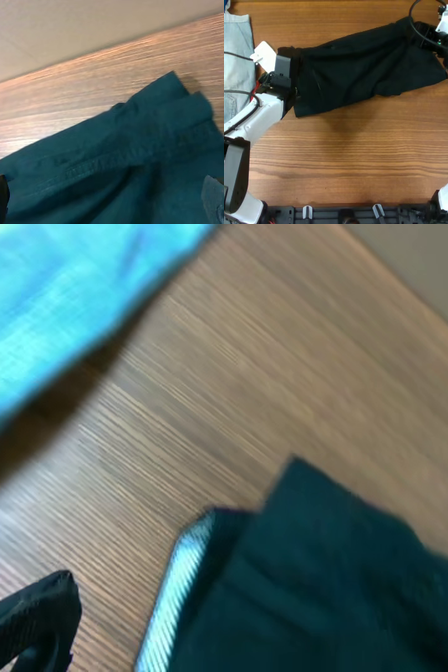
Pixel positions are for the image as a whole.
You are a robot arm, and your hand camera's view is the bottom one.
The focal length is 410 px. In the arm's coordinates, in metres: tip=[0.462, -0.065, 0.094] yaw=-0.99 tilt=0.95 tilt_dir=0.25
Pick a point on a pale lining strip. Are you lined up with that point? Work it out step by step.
Pale lining strip: at (172, 597)
Going straight down, the gripper lands at: (181, 608)
Error right in the picture ≈ -0.004 m
Error up in the picture ≈ 0.005 m
Picture right, in the arm's axes = (cos(yaw), sin(yaw)) = (cos(-0.99), sin(-0.99)) = (0.549, -0.836)
Picture up, in the arm's axes = (-sin(yaw), cos(yaw)) = (0.836, 0.549)
Move = error right × picture right + error up × picture up = -0.004 × (0.549, -0.836) + 0.005 × (0.836, 0.549) = (0.002, 0.006) m
Target = tip + move = (0.462, -0.065) + (0.002, 0.006) = (0.464, -0.059) m
Distance to move = √(0.002² + 0.006²) = 0.006 m
Lined up (within 0.02 m)? 0.006 < 0.02, so yes
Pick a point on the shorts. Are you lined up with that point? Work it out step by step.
Shorts: at (340, 585)
Going straight down, the gripper lands at: (181, 608)
Error right in the picture ≈ 0.086 m
Error up in the picture ≈ 0.014 m
Picture right, in the arm's axes = (cos(yaw), sin(yaw)) = (cos(-0.99), sin(-0.99)) = (0.549, -0.836)
Picture up, in the arm's axes = (-sin(yaw), cos(yaw)) = (0.836, 0.549)
Move = error right × picture right + error up × picture up = 0.086 × (0.549, -0.836) + 0.014 × (0.836, 0.549) = (0.059, -0.064) m
Target = tip + move = (0.462, -0.065) + (0.059, -0.064) = (0.521, -0.129) m
Distance to move = √(0.059² + (-0.064)²) = 0.087 m
Lined up (within 0.02 m)? 0.087 ≥ 0.02, so no
